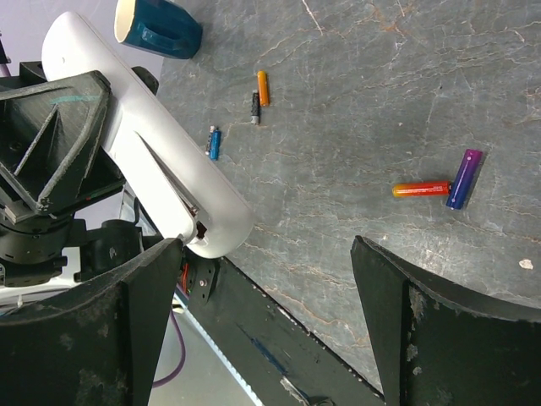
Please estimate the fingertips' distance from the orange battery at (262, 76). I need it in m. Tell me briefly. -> It measures 0.304 m.
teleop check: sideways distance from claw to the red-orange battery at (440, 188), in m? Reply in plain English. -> Roughly 0.130 m to the right for the red-orange battery at (440, 188).
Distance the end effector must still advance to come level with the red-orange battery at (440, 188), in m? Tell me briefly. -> I'd say 0.080 m.
